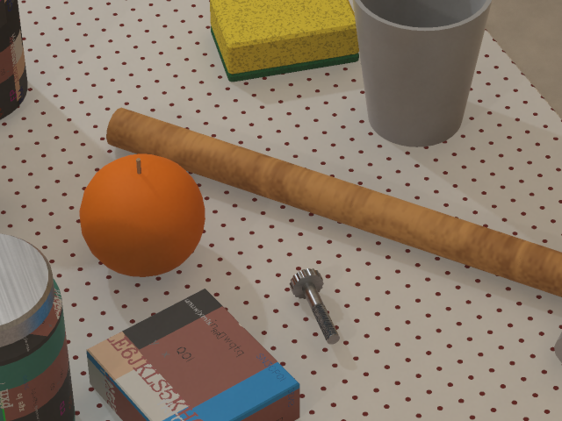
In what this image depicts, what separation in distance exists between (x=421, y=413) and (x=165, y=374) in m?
0.142

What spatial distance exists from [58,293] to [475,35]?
1.061 feet

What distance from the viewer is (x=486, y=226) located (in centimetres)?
118.1

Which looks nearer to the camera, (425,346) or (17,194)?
(425,346)

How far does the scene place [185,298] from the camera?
109.6 cm

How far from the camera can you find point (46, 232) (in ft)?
3.866

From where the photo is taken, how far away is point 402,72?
118.4 cm

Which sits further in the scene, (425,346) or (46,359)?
(425,346)

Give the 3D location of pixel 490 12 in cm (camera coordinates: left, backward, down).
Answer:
(-25.7, -239.6, -24.3)

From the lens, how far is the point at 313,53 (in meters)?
1.281

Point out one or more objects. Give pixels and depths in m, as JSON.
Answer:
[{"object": "box", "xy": [191, 368], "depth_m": 1.058}]

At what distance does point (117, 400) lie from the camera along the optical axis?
106.2cm

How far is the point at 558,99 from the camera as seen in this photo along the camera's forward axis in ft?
7.465

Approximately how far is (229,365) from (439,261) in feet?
0.544

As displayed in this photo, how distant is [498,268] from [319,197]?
117 mm

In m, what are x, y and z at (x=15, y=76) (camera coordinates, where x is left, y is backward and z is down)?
(0.168, -1.239, -0.085)

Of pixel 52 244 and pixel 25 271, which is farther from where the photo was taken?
pixel 52 244

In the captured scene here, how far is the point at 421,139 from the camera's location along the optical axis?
1.229m
